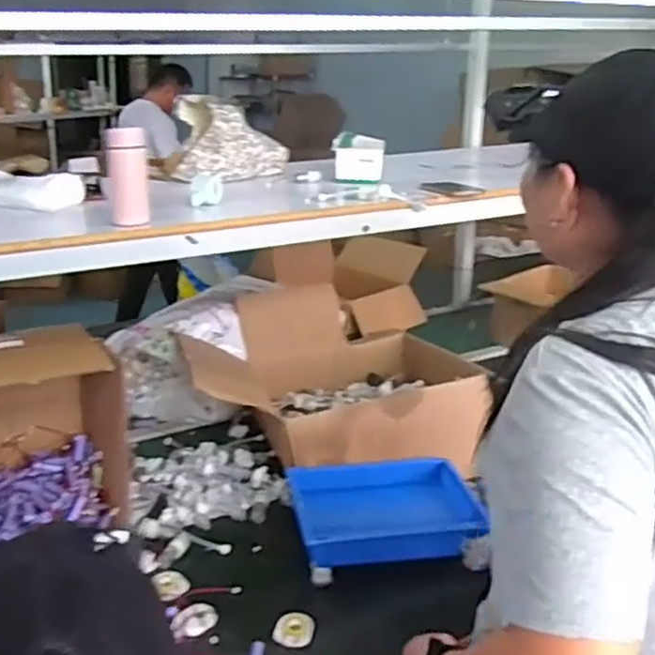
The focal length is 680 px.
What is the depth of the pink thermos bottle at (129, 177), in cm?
113.0
